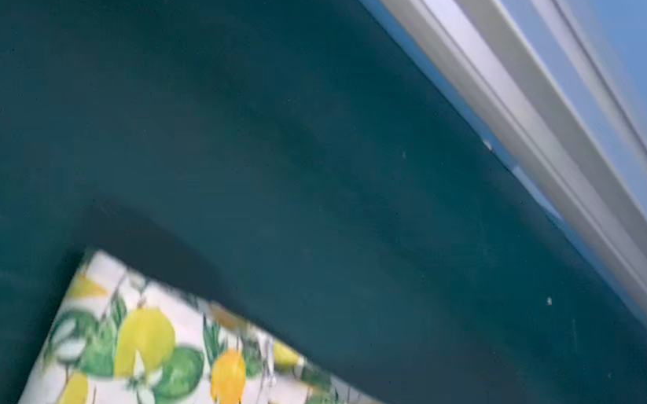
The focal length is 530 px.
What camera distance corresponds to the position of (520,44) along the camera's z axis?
0.205 meters

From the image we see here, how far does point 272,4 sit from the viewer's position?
23.7cm

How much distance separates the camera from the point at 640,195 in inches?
10.45

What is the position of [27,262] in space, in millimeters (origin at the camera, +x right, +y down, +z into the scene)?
(-102, 19, 164)

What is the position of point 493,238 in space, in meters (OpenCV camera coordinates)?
(0.094, 0.023, 0.354)

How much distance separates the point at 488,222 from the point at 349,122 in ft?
0.406

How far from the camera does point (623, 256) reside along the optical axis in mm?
291

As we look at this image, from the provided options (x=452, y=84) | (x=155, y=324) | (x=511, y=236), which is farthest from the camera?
(x=511, y=236)

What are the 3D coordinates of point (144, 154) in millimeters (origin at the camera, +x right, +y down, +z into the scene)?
(-68, -17, 196)

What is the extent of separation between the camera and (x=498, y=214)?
1.173 feet

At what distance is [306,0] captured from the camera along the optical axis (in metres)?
0.250

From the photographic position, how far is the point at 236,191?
225 mm

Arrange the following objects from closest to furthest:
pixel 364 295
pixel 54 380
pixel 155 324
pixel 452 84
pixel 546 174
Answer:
1. pixel 54 380
2. pixel 155 324
3. pixel 452 84
4. pixel 546 174
5. pixel 364 295

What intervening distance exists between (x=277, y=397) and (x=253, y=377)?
0.019 m

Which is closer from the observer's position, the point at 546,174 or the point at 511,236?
the point at 546,174

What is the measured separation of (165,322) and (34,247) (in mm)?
54

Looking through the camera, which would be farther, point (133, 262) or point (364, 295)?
point (364, 295)

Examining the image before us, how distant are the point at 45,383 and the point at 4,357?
0.019 metres

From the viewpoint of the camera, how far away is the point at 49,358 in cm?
15.8

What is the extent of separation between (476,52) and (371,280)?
118mm

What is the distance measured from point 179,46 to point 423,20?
8.5 cm

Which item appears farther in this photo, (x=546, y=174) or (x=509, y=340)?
(x=509, y=340)

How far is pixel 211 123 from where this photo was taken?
216 mm
